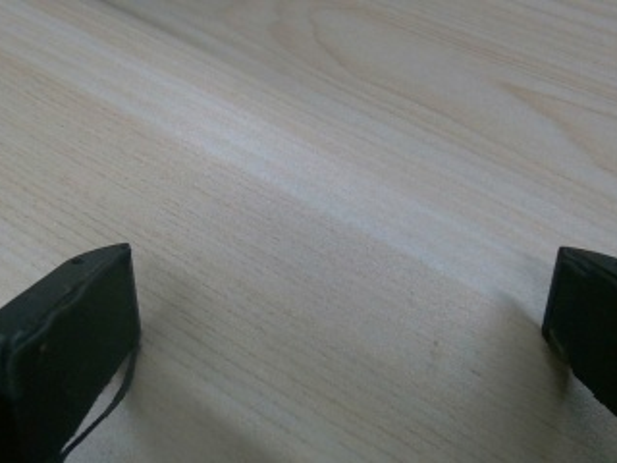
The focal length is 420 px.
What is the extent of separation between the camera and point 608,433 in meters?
0.089

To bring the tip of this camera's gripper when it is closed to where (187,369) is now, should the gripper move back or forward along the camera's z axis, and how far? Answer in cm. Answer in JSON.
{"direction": "back", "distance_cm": 1.8}

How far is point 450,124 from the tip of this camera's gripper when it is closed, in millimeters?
55

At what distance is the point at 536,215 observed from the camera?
11.3 cm

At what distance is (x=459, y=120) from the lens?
128 millimetres

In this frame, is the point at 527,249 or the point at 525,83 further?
the point at 525,83

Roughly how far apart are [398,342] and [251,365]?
3.4cm

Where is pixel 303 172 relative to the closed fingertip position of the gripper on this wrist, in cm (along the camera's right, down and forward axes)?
(-0.8, -2.3, 0.6)

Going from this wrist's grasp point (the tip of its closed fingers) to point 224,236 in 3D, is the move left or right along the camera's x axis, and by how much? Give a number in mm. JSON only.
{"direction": "left", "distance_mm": 29}

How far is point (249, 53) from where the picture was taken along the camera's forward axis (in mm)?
140

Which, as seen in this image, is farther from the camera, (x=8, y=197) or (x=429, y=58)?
(x=429, y=58)

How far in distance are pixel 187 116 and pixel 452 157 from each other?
0.080m

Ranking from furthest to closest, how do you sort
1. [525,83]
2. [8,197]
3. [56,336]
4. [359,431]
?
[525,83], [8,197], [359,431], [56,336]

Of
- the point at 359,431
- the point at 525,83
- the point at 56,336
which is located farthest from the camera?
the point at 525,83

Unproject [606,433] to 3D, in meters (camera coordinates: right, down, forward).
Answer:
(0.063, 0.043, 0.089)

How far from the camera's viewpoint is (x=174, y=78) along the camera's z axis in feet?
0.441

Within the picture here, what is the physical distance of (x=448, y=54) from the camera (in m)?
0.141

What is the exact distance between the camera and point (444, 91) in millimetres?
133

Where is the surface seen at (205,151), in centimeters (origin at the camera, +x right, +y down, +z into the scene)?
(-3.0, -2.3, 12.1)

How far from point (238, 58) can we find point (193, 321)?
8.8 centimetres

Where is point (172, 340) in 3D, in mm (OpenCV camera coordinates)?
(-32, 25, 97)

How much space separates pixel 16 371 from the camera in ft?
0.170

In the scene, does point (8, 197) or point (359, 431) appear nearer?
point (359, 431)

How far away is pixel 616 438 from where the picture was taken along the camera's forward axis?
0.292 feet

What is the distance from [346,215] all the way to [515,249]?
0.045 metres

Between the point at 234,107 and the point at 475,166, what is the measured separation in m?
0.074

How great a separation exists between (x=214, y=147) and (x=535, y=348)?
98mm
